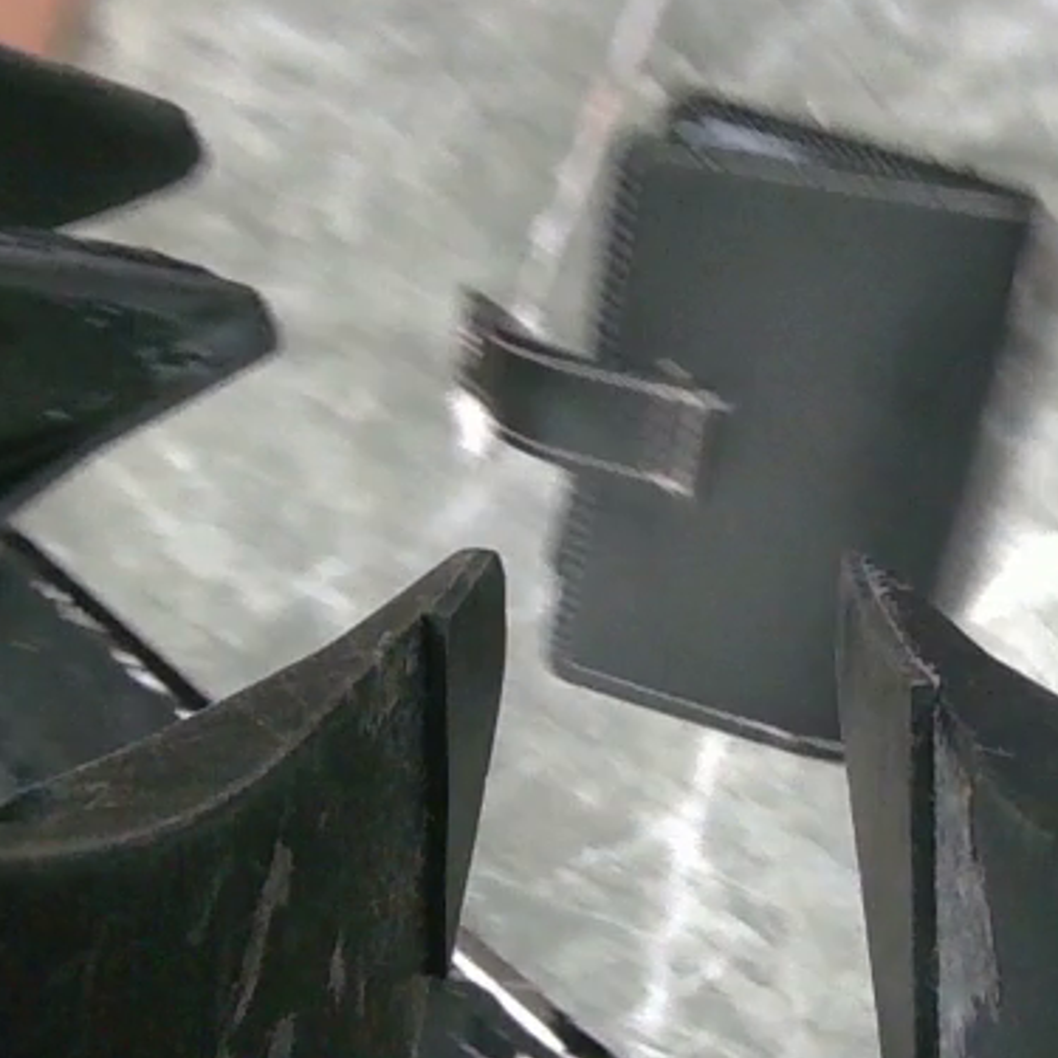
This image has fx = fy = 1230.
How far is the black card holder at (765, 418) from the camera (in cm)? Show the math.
Physical size: about 11.2 cm
Opposite edges: (631, 701), (803, 125)
Size in pixels = sqrt((803 - 631)^2 + (701 - 125)^2) = 601 px
Distance from the camera = focal length * physical size / size in pixels = 1230 * 11.2 / 601 = 22.9 cm
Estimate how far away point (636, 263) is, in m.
0.219
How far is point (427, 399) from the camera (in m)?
0.279
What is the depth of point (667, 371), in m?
0.220
